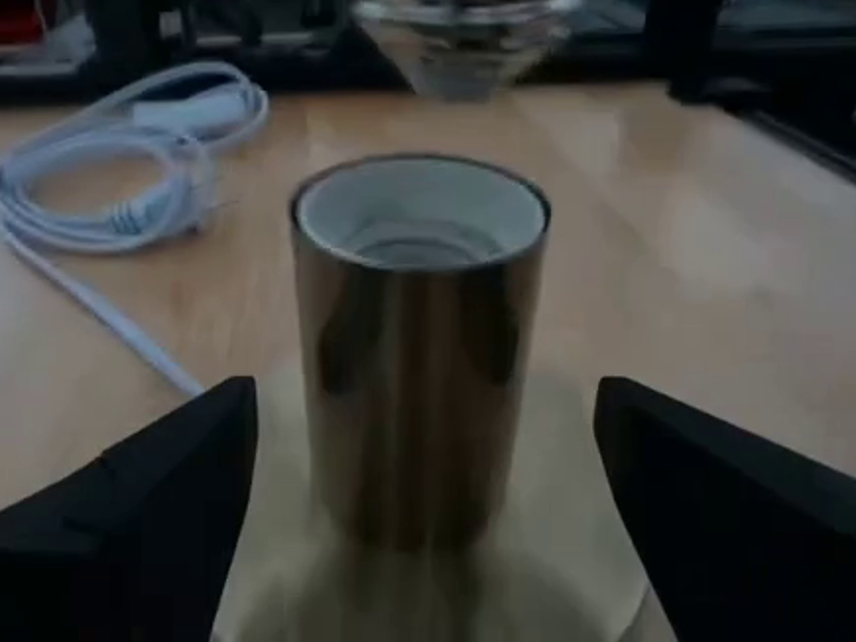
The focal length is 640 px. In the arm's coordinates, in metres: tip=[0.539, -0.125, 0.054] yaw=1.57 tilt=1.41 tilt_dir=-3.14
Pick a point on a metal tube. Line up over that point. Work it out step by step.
Metal tube: at (420, 377)
Going straight down, the gripper lands at: (425, 403)
Gap right in the picture ≈ -0.001 m
Gap up in the picture ≈ 0.000 m
Picture right, in the arm's axes = (cos(yaw), sin(yaw)) = (cos(1.57), sin(1.57)) = (0.001, 1.000)
Picture up, in the arm's axes = (-sin(yaw), cos(yaw)) = (-1.000, 0.001)
Move = gap right * picture right + gap up * picture up = -0.001 * (0.001, 1.000) + 0.000 * (-1.000, 0.001) = (0.000, -0.001) m
Target = tip + move = (0.539, -0.125) + (0.000, -0.001) = (0.539, -0.126) m
Length of the move = sqrt(0.000^2 + (-0.001)^2) = 0.001 m
Already lined up (within 0.02 m)? 0.001 < 0.02, so yes
